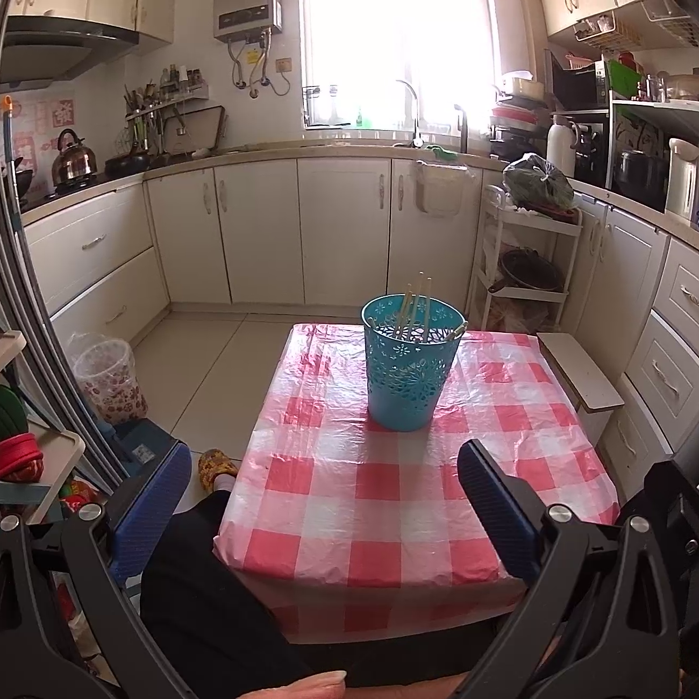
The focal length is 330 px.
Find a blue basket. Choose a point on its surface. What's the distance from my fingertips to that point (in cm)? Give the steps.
Where the fingertips would meet: at (321, 435), depth ~ 13.1 cm
Blue basket: at (406, 372), depth ~ 38.5 cm
Ahead = object depth - fingertip depth = 38.5 - 13.1 = 25.4 cm
Right of the fingertips ~ 10.1 cm
Down from the fingertips ~ -0.8 cm
Total distance = sqrt(ahead**2 + right**2 + down**2) = sqrt(25.4**2 + 10.1**2 + (-0.8)**2) = 27.3 cm
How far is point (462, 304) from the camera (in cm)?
140.1
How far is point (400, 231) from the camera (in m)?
1.26
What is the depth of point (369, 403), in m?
0.47
